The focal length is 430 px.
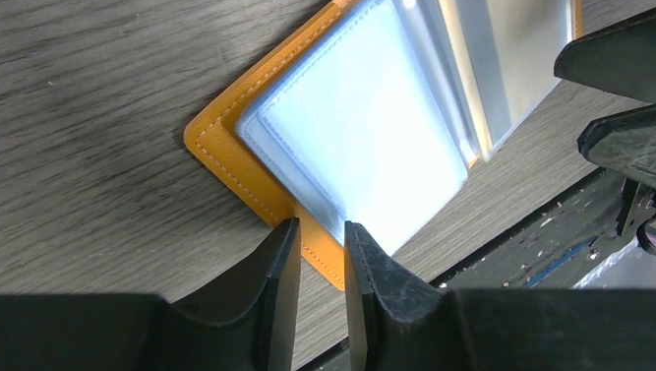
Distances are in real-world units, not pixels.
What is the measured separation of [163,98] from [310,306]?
0.360ft

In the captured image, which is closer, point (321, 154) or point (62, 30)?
point (62, 30)

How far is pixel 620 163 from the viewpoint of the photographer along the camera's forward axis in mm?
124

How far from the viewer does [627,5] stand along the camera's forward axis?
20.9cm

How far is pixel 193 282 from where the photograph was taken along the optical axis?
0.472 ft

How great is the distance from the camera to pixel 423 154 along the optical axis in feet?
0.530

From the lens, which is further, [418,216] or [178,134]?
[418,216]

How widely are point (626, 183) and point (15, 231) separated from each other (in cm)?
36.5

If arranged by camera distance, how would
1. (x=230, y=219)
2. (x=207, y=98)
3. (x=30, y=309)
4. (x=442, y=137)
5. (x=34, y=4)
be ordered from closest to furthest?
(x=30, y=309) → (x=34, y=4) → (x=207, y=98) → (x=230, y=219) → (x=442, y=137)

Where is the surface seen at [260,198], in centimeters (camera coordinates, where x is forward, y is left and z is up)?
(13.7, 2.2, -0.4)

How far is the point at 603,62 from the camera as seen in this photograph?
151 millimetres

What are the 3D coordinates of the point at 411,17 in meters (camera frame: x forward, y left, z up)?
(0.128, -0.026, 0.051)

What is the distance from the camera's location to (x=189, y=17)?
0.345ft

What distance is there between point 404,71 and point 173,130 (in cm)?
7.4

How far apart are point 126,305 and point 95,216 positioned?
0.311 feet

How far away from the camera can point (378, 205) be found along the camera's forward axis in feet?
0.526

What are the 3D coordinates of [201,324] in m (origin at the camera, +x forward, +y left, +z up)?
(0.043, 0.013, -0.014)

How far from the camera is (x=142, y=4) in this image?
0.323 ft

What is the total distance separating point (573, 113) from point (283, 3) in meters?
0.185

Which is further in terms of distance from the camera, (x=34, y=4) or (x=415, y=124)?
(x=415, y=124)

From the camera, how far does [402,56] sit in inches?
5.32

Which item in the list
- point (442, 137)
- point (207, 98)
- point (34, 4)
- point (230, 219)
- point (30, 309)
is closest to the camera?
point (30, 309)

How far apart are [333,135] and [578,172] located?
20.3cm
